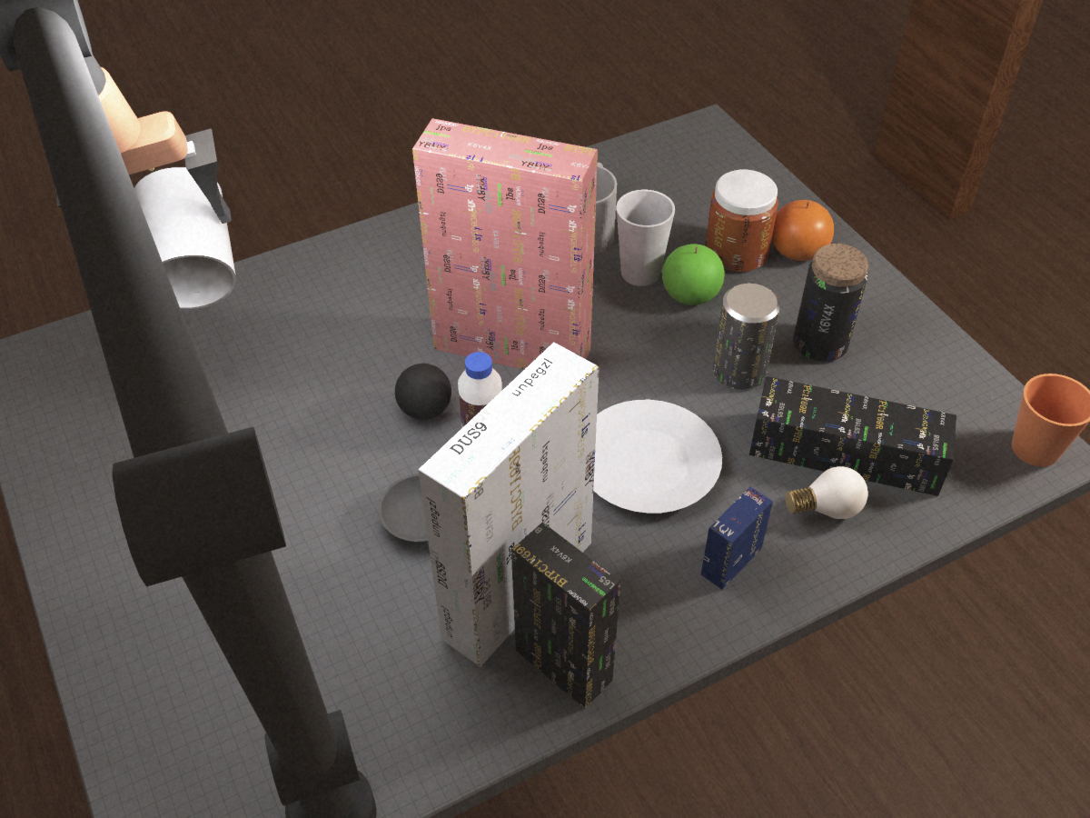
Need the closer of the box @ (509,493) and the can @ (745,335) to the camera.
box
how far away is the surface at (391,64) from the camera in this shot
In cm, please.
347
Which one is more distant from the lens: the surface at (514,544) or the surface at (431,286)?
surface at (431,286)
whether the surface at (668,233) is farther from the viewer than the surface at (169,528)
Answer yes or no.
yes
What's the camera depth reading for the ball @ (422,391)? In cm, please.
134
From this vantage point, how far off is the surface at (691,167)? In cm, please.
170
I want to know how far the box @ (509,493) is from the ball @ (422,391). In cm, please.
34
